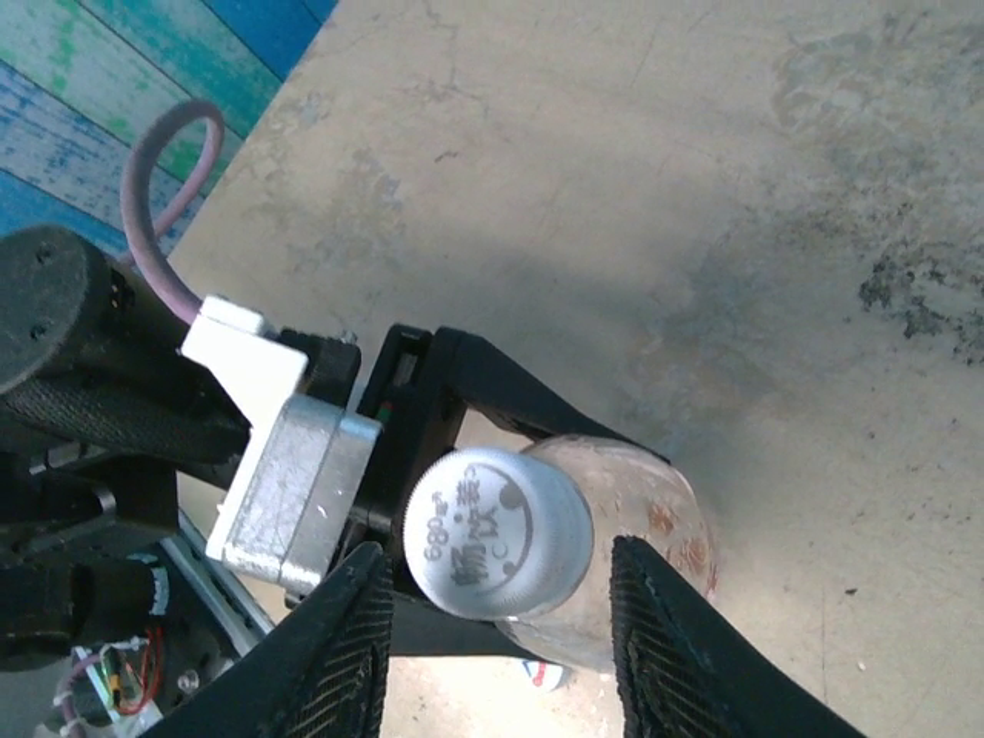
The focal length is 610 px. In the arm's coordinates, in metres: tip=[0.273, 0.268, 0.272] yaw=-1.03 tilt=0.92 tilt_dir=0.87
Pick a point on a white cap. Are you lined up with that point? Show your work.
White cap: at (495, 531)
Where the gripper would land if lowered straight down: (524, 572)
Gap right in the image ≈ -0.004 m
Gap up in the image ≈ 0.007 m
Image right, in the arm's axes = (cos(yaw), sin(yaw)) = (cos(-1.03), sin(-1.03)) = (0.515, -0.857)
Image up, in the arm's axes = (-sin(yaw), cos(yaw)) = (0.857, 0.515)
Move = gap right · image right + gap up · image up = -0.004 · (0.515, -0.857) + 0.007 · (0.857, 0.515) = (0.004, 0.007) m
New position = tip + move = (0.273, 0.268) + (0.004, 0.007) = (0.277, 0.275) m
Distance to move = √(0.004² + 0.007²) = 0.008 m
Lined up (within 0.02 m)? 0.008 < 0.02, so yes
